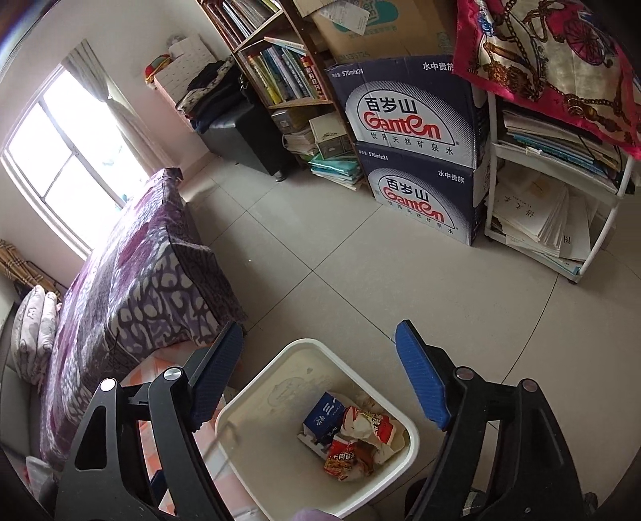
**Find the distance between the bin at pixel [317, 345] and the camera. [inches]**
12.1 inches.

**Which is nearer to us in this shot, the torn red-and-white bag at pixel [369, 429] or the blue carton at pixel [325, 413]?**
The torn red-and-white bag.

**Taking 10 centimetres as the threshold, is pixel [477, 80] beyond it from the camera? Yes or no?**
Yes.

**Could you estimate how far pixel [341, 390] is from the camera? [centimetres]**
45.7 centimetres.

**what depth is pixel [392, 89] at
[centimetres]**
40.0 centimetres.

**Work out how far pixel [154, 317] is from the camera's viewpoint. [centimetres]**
46.6 centimetres.

